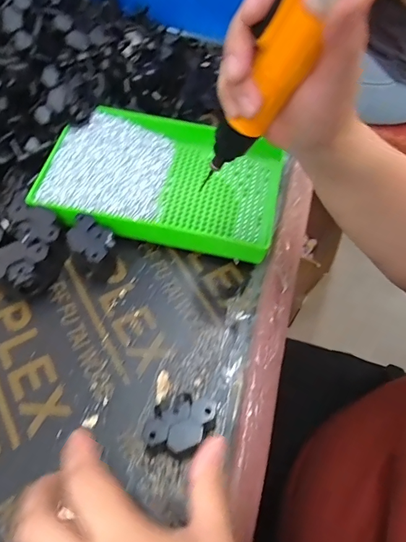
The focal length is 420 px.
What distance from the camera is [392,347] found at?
1.115 meters

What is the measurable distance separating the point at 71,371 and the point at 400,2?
835mm

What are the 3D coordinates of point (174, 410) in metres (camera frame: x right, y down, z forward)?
(-0.022, 0.108, 0.324)

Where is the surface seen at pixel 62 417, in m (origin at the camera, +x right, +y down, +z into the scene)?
(-0.119, 0.124, 0.355)

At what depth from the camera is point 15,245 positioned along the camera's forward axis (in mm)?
385

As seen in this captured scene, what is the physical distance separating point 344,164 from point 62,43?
348mm

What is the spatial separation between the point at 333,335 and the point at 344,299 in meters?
0.121

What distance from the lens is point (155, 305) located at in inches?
15.92

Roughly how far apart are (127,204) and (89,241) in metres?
0.065

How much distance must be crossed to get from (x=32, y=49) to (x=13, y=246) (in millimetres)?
228

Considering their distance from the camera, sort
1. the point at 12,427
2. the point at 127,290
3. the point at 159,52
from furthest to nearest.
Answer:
the point at 159,52 > the point at 127,290 > the point at 12,427

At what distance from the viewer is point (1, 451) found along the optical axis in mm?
340

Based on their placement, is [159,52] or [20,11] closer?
[20,11]

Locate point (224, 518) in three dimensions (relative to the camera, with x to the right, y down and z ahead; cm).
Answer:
(1.2, 13.7, 23.3)

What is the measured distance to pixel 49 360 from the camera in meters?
0.375

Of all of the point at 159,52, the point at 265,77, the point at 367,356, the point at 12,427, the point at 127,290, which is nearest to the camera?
the point at 265,77

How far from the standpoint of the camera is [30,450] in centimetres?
34.0

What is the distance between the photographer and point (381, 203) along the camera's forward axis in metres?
0.350

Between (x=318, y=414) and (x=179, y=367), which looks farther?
(x=318, y=414)

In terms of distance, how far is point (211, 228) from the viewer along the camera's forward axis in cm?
43.8

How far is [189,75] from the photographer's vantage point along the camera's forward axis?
556mm

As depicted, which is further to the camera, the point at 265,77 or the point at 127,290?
the point at 127,290

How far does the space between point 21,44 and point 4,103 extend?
66mm
